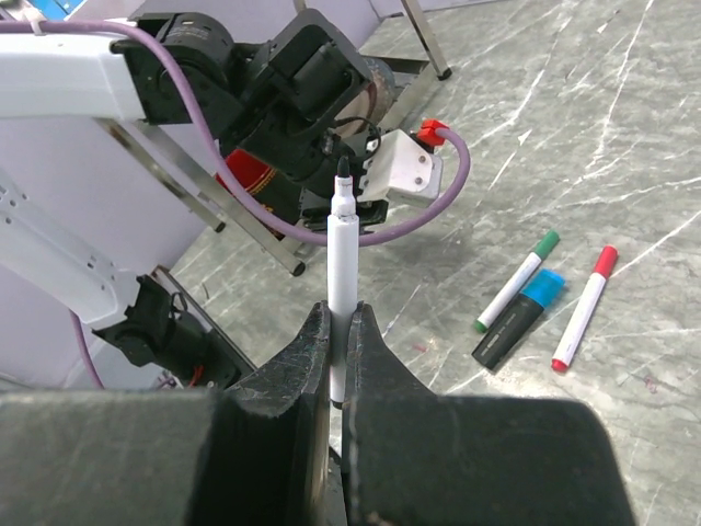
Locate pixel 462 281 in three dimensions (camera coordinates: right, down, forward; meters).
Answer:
(0.110, 0.021, 0.454)

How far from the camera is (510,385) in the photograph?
1.210ft

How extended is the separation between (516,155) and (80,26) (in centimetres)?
44.1

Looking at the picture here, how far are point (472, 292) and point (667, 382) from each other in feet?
0.587

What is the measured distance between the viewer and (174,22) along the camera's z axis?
0.313 metres

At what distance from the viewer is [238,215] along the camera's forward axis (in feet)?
1.723

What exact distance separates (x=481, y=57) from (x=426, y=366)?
499 mm

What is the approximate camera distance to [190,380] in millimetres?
583

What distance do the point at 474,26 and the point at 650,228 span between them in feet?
1.659

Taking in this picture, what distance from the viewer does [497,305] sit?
16.10 inches

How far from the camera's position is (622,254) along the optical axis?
1.248ft

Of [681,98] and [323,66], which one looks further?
[681,98]

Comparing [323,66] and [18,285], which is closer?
[323,66]

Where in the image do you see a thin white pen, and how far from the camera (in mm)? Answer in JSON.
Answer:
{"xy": [342, 252], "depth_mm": 126}

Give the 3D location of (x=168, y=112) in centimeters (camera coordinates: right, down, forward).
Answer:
(-13.9, -10.8, 31.2)

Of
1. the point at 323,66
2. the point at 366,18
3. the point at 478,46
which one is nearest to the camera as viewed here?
the point at 323,66

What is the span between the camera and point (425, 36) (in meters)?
0.631

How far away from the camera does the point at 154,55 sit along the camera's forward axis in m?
0.284
